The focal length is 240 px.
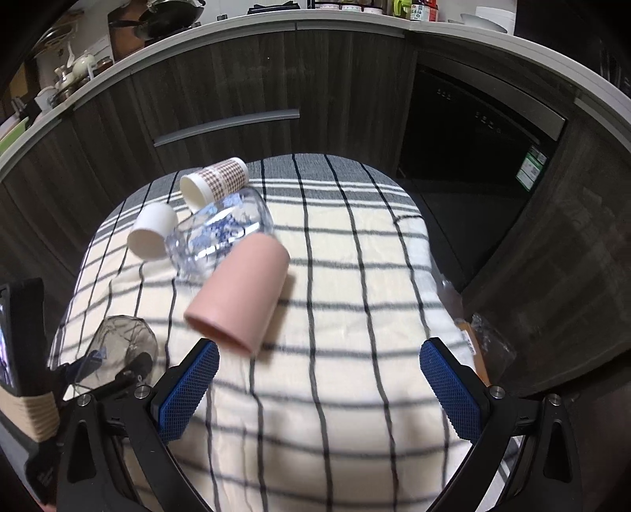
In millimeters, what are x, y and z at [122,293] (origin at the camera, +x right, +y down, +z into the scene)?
(-274, 32, 252)

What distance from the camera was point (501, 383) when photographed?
1.310 feet

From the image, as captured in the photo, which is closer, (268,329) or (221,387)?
(221,387)

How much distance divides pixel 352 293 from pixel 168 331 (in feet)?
0.70

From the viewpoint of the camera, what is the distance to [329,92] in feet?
2.23

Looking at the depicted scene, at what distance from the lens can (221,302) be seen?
0.579 ft

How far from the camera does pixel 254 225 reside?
251 millimetres

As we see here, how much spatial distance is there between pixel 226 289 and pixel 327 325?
0.349 ft

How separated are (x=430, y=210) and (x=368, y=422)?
73.9cm

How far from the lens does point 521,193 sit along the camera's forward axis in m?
0.34

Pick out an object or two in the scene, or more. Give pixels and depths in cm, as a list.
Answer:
- pink cup (240, 291): 18.8 cm
- checked tablecloth (355, 315): 24.3 cm

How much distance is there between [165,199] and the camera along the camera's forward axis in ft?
1.20

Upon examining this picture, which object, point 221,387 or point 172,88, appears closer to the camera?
point 221,387

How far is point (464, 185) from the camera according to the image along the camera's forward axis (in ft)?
1.75

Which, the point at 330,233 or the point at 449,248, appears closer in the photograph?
the point at 330,233

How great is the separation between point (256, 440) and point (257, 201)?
24.0cm

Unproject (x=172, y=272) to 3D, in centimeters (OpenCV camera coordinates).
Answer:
(-19.1, 0.3, 27.3)

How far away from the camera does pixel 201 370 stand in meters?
0.09
